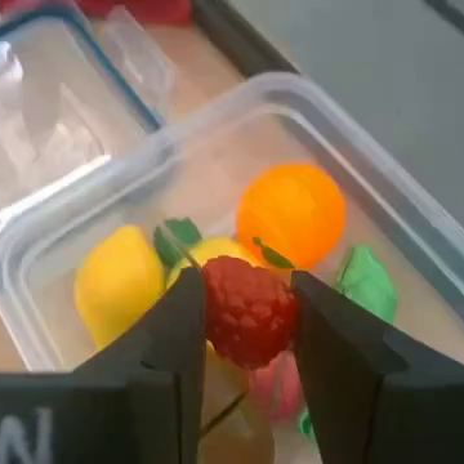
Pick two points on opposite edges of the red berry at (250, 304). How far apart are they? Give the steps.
Actual size: about 2.4 cm
Edges: (248, 264), (255, 368)
Apparent size = sqrt((255 - 248)^2 + (368 - 264)^2) = 104 px
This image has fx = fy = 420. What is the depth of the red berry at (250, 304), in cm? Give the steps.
Depth = focal length * actual size / apparent size = 420 * 2.4 / 104 = 9.7 cm
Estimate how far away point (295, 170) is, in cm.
20.6
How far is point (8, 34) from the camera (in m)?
0.296
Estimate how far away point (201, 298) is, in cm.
8.9
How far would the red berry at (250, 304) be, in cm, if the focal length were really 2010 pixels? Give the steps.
Depth = focal length * actual size / apparent size = 2010 * 2.4 / 104 = 46.4 cm
